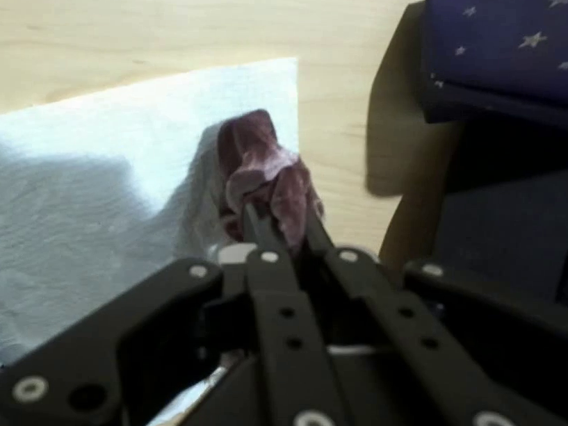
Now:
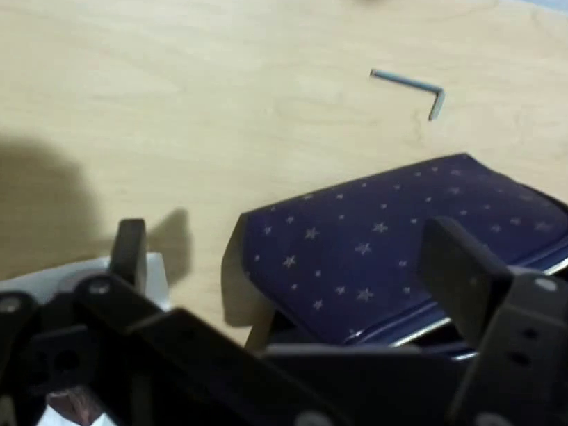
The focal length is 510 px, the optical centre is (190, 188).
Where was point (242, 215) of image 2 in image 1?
[411, 6]
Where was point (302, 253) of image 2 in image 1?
[554, 26]
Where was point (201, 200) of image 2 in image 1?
out of view
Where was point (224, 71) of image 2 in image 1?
out of view
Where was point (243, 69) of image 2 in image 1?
out of view
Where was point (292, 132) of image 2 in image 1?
out of view
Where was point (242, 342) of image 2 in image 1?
[384, 223]
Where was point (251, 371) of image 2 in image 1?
on the gripper
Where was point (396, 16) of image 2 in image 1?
out of view
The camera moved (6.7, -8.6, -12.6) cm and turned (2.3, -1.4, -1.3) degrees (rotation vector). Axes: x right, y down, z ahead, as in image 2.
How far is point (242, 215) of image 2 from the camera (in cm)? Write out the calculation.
Match in image 1: (411, 6)
Lens distortion: small
Corrected for the turn = (411, 6) rotated by (-2.3, 1.4, 1.3) degrees = (427, 32)
Disparity in x = 427 - 242 = 185 px
Pixels from centre = 427 - 190 = 237 px
Depth = (focal length * move right - pixels from centre * move ahead) / disparity = (510 * 6.7 - 237 * (-12.6)) / 185 = (3417 - (-2986.2)) / 185 = 6403.2 / 185 = 34.6 cm
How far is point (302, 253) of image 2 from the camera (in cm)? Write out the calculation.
Match in image 1: (554, 26)
Lens distortion: small
Corrected for the turn = (554, 26) rotated by (-2.3, 1.4, 1.3) degrees = (572, 54)
Disparity in x = 572 - 302 = 270 px
Pixels from centre = 572 - 190 = 382 px
Depth = (focal length * move right - pixels from centre * move ahead) / disparity = (510 * 6.7 - 382 * (-12.6)) / 270 = (3417 - (-4813.2)) / 270 = 8230.2 / 270 = 30.5 cm
